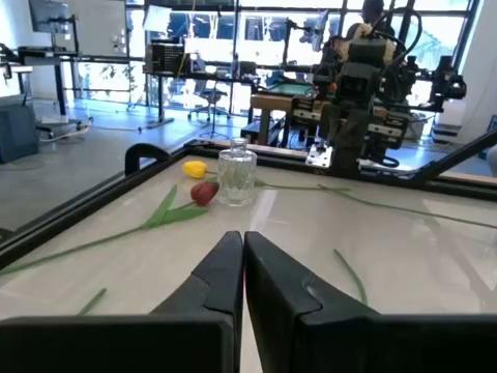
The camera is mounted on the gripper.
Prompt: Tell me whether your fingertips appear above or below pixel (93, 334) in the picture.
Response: Above

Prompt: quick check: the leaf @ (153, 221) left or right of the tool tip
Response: Left

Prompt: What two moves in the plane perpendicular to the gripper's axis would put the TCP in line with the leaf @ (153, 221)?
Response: 9.6 cm left and 15.6 cm down

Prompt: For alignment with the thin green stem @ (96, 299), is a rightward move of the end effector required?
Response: No

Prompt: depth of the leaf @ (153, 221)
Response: 49.3 cm

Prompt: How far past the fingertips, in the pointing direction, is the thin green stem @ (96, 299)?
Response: 18.8 cm

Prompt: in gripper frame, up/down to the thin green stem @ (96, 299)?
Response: 16.8 cm down

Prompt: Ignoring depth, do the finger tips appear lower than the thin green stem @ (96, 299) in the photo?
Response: No

